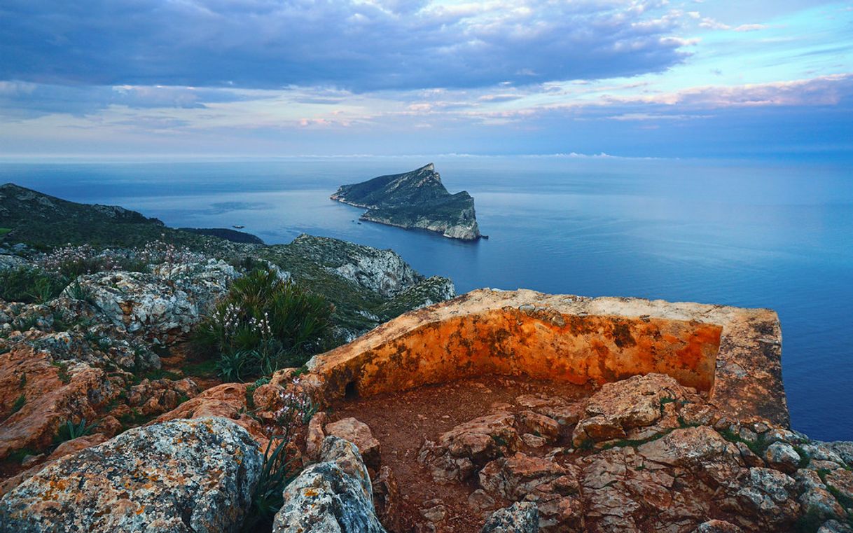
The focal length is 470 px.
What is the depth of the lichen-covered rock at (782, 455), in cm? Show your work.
Edge pixels: (764, 451), (799, 464)
Physical size ≈ 29.3 cm
Size in pixels = √((799 − 764)² + (464 − 451)²) = 37 px
Depth = focal length × physical size ÷ size in pixels = 470 × 29.3 ÷ 37 = 372.2 cm
